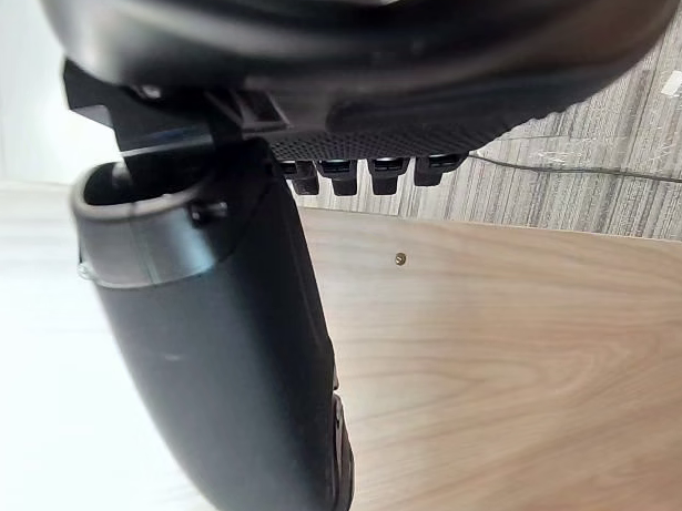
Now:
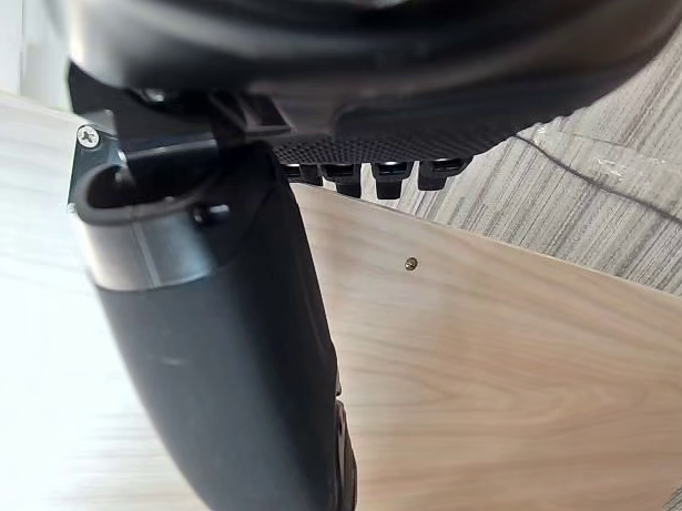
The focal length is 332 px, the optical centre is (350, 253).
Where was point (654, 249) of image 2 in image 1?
[617, 215]
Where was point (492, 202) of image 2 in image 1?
[459, 215]
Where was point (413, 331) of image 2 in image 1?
[419, 323]
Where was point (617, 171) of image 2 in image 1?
[558, 158]
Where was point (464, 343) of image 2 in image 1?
[470, 324]
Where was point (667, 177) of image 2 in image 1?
[603, 151]
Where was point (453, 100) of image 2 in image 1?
on the gripper
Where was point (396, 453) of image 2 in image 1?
[440, 459]
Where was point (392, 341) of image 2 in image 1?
[402, 338]
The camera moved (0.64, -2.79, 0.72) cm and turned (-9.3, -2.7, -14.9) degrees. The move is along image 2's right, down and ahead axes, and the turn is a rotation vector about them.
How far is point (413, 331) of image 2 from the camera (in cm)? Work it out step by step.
Same point in image 1: (419, 323)
Lens distortion: small
Corrected for the turn = (419, 323) rotated by (9.3, 2.7, 14.9) degrees = (420, 286)
Disparity in y = 286 - 331 = -45 px
Pixels from centre = 286 - 253 = 33 px
Depth = (focal length * move down - pixels from centre * move ahead) / disparity = (332 * (-2.79) - 33 * 0.72) / (-45) = (-926.28 - 23.76) / (-45) = -950.04 / (-45) = 21.1 cm
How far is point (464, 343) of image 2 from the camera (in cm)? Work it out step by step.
Same point in image 1: (470, 324)
Lens distortion: small
Corrected for the turn = (470, 324) rotated by (9.3, 2.7, 14.9) degrees = (469, 300)
Disparity in y = 300 - 343 = -43 px
Pixels from centre = 300 - 253 = 47 px
Depth = (focal length * move down - pixels from centre * move ahead) / disparity = (332 * (-2.79) - 47 * 0.72) / (-43) = (-926.28 - 33.84) / (-43) = -960.12 / (-43) = 22.3 cm
